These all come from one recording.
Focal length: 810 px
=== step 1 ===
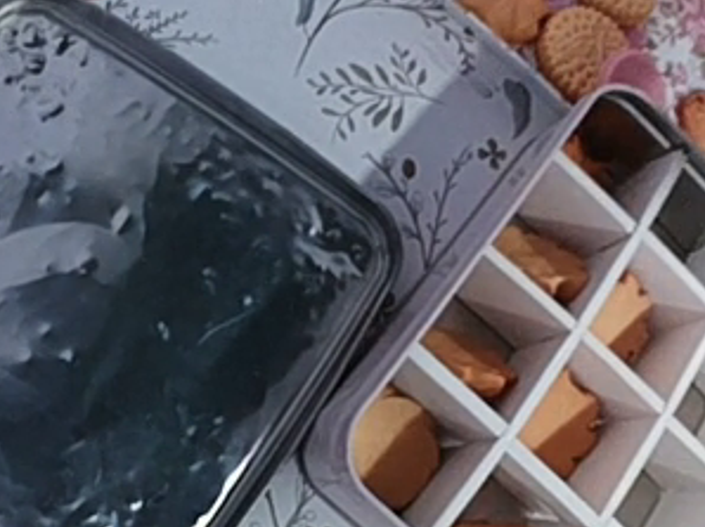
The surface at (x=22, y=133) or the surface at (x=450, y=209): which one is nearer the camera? the surface at (x=22, y=133)
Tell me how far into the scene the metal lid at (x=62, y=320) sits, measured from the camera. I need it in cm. That's 26.0 centimetres.
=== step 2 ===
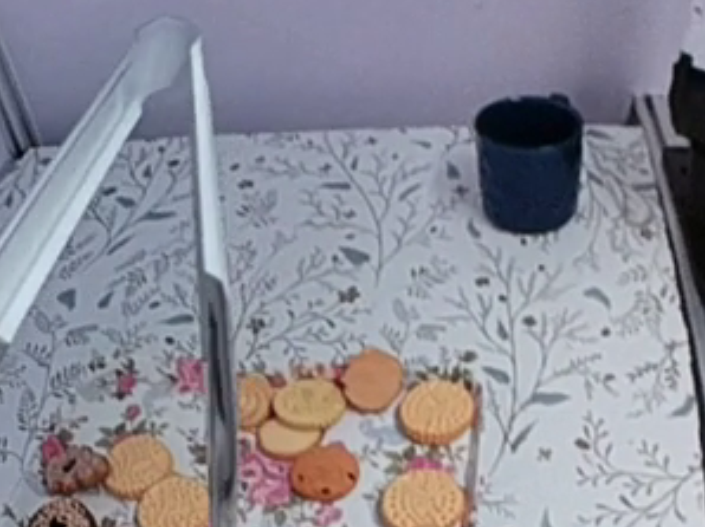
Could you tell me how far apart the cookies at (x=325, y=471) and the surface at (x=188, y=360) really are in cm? Just about 14.9 centimetres.
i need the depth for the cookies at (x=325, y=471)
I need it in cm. Roughly 48.4 centimetres.
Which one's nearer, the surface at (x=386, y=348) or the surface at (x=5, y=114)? Closer: the surface at (x=386, y=348)
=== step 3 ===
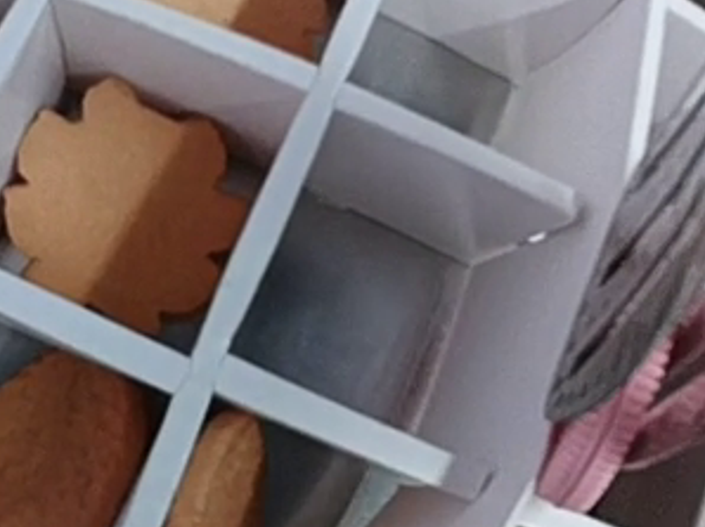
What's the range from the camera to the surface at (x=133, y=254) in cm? The camera is 13.3 centimetres from the surface at (x=133, y=254).
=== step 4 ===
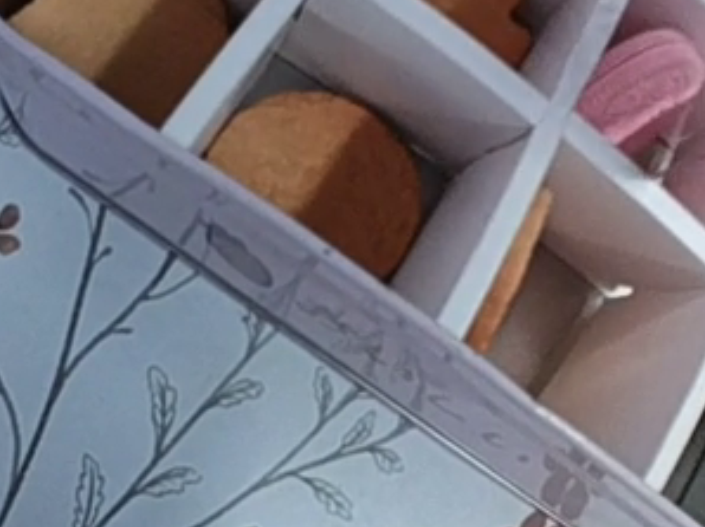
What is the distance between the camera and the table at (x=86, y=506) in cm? Estimated at 14.4 centimetres.
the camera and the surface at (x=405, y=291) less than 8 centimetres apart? No
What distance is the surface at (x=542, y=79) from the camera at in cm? I'd estimate 14.1 centimetres.
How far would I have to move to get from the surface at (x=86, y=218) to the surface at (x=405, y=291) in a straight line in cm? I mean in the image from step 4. Best guess: 6.3 centimetres.
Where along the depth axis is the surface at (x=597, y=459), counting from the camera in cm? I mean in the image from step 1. Around 27.9 centimetres.
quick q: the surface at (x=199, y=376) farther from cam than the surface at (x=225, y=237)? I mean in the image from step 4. Yes
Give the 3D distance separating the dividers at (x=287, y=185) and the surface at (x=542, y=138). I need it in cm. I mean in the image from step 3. Roughly 6.4 centimetres.
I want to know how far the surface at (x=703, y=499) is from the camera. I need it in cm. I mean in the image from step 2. I'd estimate 44.0 centimetres.
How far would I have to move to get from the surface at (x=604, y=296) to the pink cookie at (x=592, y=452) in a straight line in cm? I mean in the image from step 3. They're about 2.0 centimetres apart.
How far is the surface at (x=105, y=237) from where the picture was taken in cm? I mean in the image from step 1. 27.2 centimetres, roughly.
